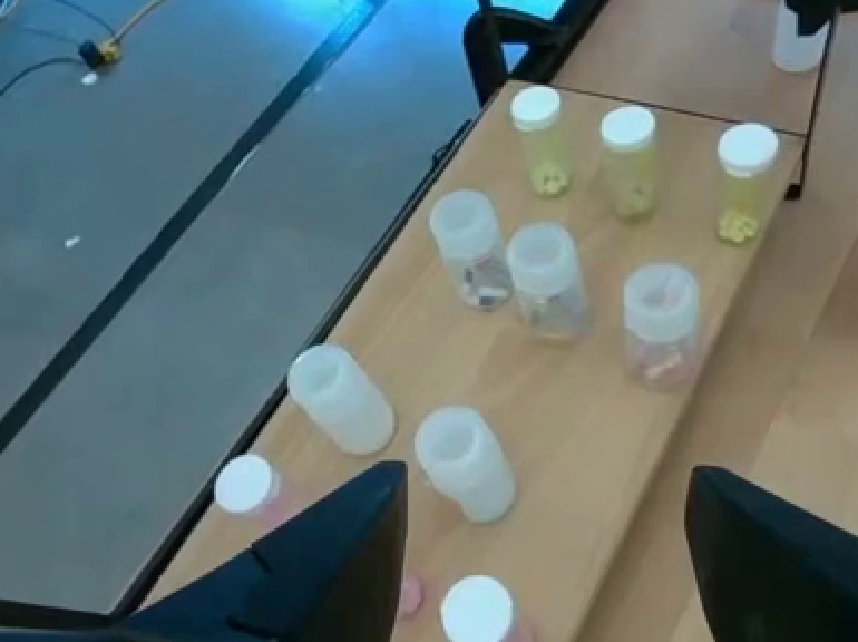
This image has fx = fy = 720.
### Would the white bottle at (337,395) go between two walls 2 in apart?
yes

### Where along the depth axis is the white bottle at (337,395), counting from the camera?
It's about 32.9 cm away.

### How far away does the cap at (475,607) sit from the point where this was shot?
Around 26.2 cm.

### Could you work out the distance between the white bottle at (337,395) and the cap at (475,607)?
~11.9 cm

